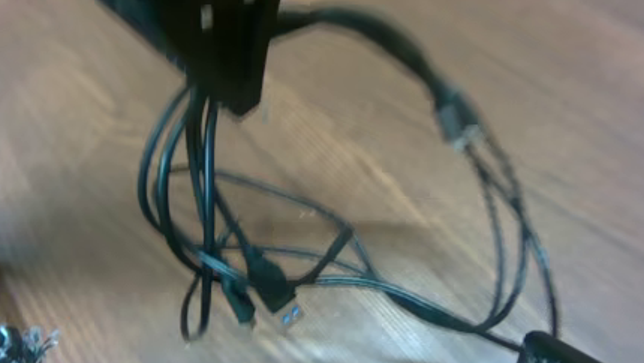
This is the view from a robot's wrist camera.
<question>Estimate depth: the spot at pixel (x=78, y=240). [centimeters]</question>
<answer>45.1 cm</answer>
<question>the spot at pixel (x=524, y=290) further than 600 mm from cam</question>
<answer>No</answer>
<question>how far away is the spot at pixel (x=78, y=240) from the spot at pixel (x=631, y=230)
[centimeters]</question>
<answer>51.2 cm</answer>
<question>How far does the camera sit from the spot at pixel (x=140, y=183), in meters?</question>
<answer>0.471 m</answer>
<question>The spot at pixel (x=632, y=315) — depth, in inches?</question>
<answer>16.4 in</answer>
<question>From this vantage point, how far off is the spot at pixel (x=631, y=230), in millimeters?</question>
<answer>457 mm</answer>
